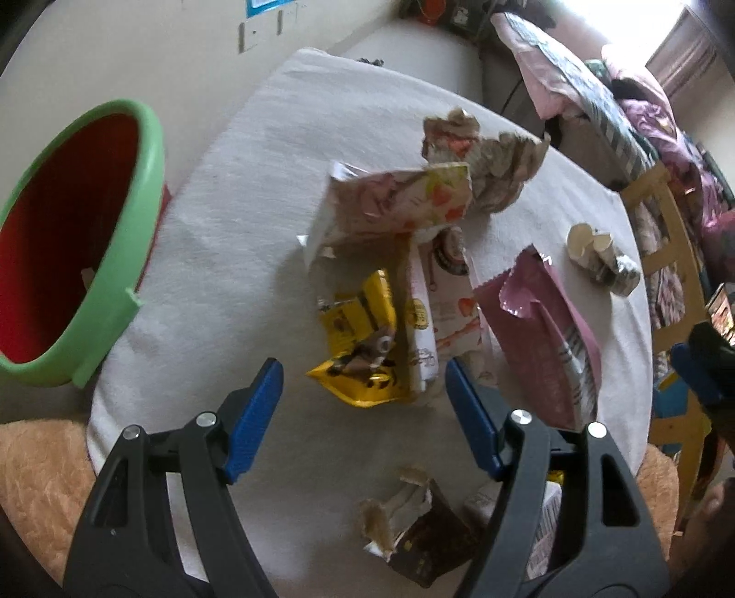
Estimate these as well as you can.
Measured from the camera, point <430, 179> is 11.6cm away.
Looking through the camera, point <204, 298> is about 13.8cm away.
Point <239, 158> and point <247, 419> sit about 17.3cm from each other.
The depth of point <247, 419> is 7.6cm.
